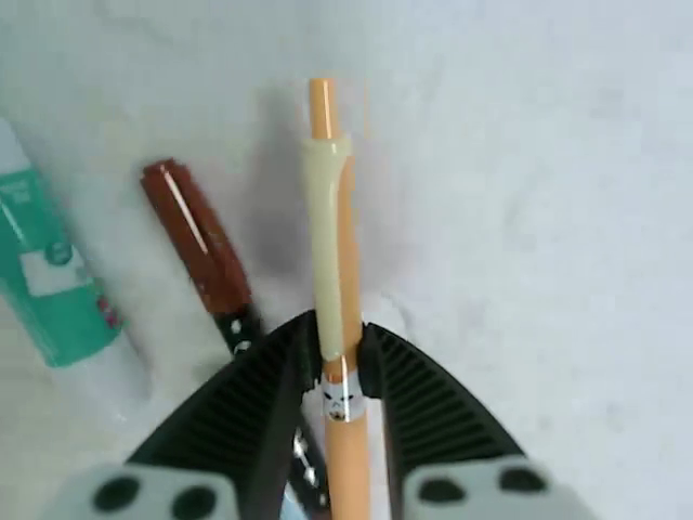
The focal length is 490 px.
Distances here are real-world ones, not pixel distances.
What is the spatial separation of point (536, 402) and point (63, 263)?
0.147 m

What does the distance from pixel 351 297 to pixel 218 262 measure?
4.1 cm

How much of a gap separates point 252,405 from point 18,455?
12.8 centimetres

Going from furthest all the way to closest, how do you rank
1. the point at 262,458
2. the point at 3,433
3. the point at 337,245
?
the point at 3,433 > the point at 337,245 > the point at 262,458

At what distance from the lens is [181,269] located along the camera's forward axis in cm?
14.6

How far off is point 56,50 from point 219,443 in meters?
0.107

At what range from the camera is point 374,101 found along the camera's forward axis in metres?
0.128

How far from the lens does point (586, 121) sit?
0.423 feet

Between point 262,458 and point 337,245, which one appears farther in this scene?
point 337,245

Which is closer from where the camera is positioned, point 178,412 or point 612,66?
point 178,412

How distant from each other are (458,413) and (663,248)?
0.089 meters

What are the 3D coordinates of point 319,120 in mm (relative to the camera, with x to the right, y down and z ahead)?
(-9, -32, 111)

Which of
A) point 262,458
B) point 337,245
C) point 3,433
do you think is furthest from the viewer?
point 3,433

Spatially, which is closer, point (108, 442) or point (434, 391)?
point (434, 391)

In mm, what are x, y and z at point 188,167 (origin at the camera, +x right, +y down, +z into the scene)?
(-46, -26, 134)

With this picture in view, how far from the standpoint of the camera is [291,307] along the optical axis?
0.489ft

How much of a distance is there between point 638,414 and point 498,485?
4.49 inches

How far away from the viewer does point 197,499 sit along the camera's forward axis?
0.236 ft

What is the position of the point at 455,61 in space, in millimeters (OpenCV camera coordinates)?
(25, -50, 124)

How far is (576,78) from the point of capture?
0.125 m

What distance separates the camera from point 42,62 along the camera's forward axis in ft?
0.411

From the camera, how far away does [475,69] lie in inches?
4.91

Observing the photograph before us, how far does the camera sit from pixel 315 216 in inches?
4.57
